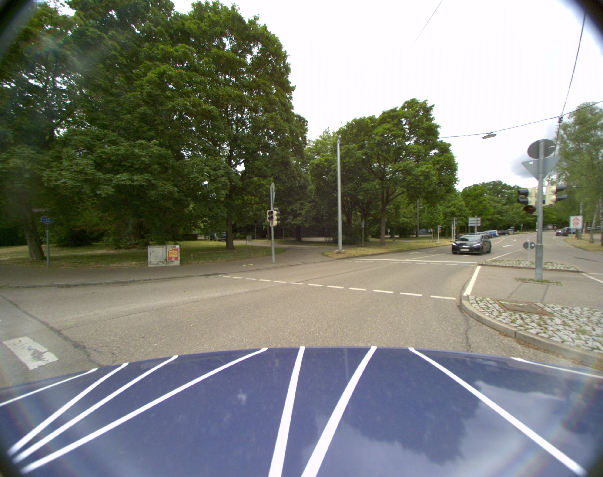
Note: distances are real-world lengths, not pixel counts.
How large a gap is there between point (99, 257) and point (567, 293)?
2458 cm

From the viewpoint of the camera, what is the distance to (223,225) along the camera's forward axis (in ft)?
46.3

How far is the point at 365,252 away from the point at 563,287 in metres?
12.9

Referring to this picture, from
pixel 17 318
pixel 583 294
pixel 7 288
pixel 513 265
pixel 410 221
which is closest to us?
pixel 17 318

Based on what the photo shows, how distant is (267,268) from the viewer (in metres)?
11.6

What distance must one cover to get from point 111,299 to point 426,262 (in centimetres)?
1596

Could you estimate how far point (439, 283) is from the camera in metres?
7.70

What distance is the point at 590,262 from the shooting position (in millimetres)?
13142

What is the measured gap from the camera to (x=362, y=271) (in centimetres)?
1101

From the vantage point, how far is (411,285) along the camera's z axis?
7.61m

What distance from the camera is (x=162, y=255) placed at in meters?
11.1

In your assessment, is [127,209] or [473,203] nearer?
[127,209]

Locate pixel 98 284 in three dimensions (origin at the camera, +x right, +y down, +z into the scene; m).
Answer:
(-7.85, 1.67, 8.13)

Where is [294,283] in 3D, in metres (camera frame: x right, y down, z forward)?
(-0.31, 1.56, 7.81)

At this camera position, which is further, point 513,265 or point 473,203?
point 473,203

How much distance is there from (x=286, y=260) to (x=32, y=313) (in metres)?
10.7

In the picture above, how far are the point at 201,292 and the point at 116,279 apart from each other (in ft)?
13.8

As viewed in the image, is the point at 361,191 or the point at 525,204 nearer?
the point at 525,204

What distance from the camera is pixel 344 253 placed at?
62.1 feet

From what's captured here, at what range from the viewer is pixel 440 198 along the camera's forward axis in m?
19.6

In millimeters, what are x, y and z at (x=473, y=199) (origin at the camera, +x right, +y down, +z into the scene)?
(44666, -10730, 55429)

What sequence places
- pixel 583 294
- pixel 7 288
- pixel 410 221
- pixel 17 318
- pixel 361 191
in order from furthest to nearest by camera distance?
pixel 410 221, pixel 361 191, pixel 7 288, pixel 583 294, pixel 17 318

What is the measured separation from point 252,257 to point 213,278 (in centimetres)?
550
